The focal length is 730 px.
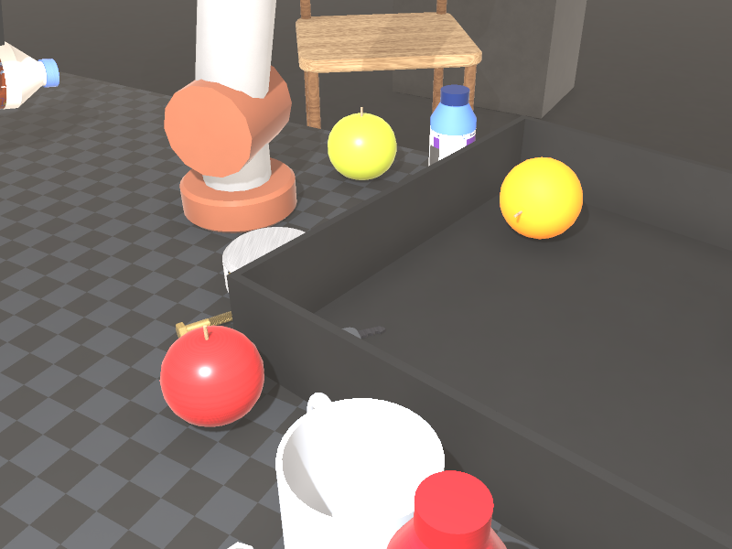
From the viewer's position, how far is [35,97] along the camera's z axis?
3.425 feet

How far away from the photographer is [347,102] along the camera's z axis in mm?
2770

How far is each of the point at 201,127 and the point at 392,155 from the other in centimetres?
21.4

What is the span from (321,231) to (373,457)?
211mm

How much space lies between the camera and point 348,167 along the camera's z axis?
2.545ft

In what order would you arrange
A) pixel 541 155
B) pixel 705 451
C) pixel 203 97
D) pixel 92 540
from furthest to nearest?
pixel 541 155, pixel 203 97, pixel 705 451, pixel 92 540

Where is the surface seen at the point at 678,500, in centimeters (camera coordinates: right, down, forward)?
(18.6, 13.4, 43.3)

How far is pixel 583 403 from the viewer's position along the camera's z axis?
19.82 inches

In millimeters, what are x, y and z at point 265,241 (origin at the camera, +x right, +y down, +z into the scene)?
(-86, -29, 629)

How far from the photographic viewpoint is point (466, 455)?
41.8 cm

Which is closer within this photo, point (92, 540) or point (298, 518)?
point (298, 518)

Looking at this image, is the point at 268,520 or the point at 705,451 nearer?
the point at 268,520

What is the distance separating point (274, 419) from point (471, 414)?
157 millimetres

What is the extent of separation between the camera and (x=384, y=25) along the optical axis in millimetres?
1949

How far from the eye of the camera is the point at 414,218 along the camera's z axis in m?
0.659

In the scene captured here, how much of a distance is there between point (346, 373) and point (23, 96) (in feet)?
1.747

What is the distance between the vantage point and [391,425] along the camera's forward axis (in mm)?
388

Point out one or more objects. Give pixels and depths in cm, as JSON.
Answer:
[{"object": "bolt", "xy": [209, 321], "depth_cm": 57.6}, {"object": "mug", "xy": [352, 472], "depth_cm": 41.3}, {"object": "bottle", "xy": [451, 123], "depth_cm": 75.2}]
